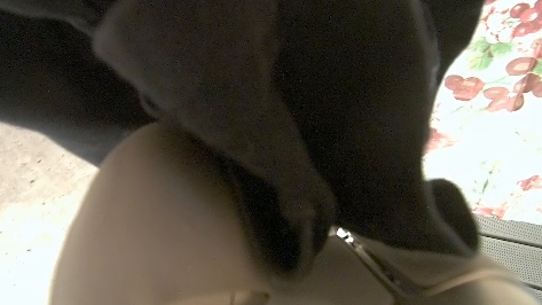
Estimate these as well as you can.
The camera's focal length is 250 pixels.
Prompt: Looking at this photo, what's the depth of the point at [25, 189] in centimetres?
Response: 61.2

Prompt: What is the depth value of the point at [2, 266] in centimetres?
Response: 56.5

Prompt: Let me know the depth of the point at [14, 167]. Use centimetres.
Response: 58.7

